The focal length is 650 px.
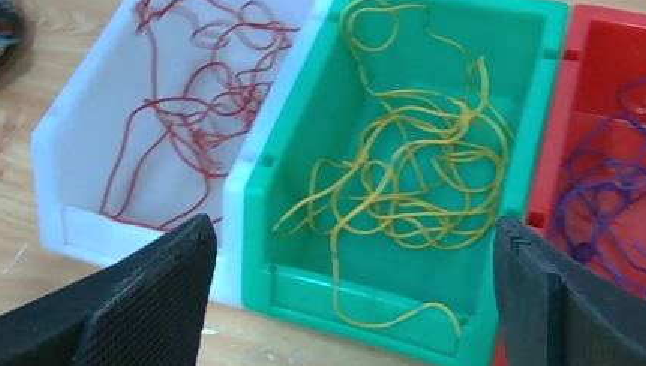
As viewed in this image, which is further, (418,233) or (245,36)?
(245,36)

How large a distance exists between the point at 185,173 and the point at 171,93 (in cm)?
5.4

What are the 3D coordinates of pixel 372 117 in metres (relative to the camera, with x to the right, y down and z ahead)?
(0.029, -0.038, 0.372)

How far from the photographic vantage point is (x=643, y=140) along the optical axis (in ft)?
1.119

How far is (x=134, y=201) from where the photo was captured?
392 mm

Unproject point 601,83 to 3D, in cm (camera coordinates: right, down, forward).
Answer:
(15.0, -5.3, 33.1)

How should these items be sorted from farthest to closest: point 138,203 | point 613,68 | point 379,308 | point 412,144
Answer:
point 138,203 → point 412,144 → point 613,68 → point 379,308

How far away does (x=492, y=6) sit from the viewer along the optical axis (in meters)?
0.316

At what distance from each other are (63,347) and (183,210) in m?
0.304

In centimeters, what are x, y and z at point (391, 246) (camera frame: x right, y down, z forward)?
(3.8, 3.4, 34.7)

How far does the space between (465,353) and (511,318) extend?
0.160m

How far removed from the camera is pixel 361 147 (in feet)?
1.210

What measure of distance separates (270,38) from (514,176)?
197mm

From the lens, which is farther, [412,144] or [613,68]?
[412,144]

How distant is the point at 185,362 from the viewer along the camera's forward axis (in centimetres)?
12.9

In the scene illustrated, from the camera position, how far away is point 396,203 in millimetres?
352

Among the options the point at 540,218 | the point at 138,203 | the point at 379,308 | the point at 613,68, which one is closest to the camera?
the point at 540,218

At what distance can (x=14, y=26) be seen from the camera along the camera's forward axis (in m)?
0.481

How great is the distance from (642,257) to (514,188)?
0.332 feet

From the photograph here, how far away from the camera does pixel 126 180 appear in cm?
38.9

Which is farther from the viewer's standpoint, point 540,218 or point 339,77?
point 339,77

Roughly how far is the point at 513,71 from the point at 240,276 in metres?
0.177

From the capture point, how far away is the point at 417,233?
1.105 feet
